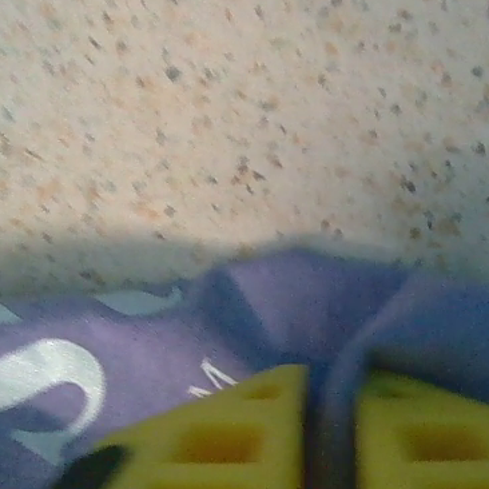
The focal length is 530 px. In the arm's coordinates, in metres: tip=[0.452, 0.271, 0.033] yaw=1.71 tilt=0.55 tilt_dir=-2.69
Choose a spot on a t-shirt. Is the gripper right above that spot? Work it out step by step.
T-shirt: at (291, 305)
Going straight down, the gripper lands at: (327, 390)
Offset right in the image: about -0.008 m
Offset up in the image: about 0.014 m
Image right, in the arm's axes = (cos(yaw), sin(yaw)) = (cos(1.71), sin(1.71)) = (-0.139, 0.990)
Image up, in the arm's axes = (-sin(yaw), cos(yaw)) = (-0.990, -0.139)
Move = offset right * image right + offset up * image up = -0.008 * (-0.139, 0.990) + 0.014 * (-0.990, -0.139) = (-0.013, -0.010) m
Target = tip + move = (0.452, 0.271) + (-0.013, -0.010) = (0.439, 0.261) m
Length of the move = sqrt((-0.013)^2 + (-0.010)^2) = 0.016 m
Lined up (within 0.02 m)? 0.016 < 0.02, so yes
